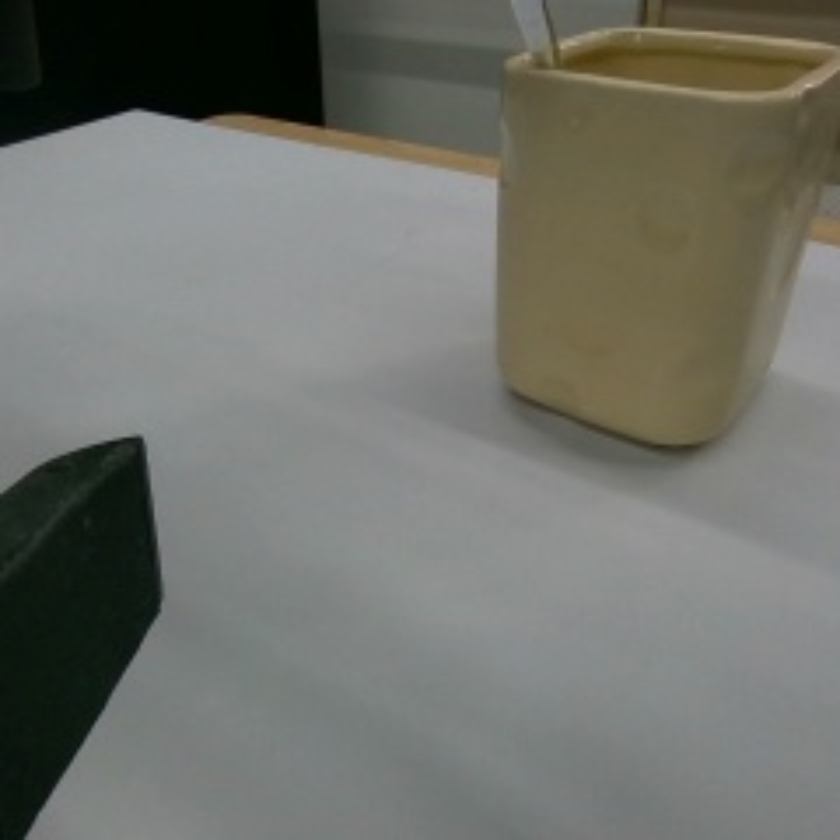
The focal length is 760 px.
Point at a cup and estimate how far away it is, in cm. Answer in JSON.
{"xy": [659, 225], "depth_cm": 19.7}
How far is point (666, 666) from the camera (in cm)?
17.8
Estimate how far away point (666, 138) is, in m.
0.18
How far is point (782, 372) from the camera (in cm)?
28.1
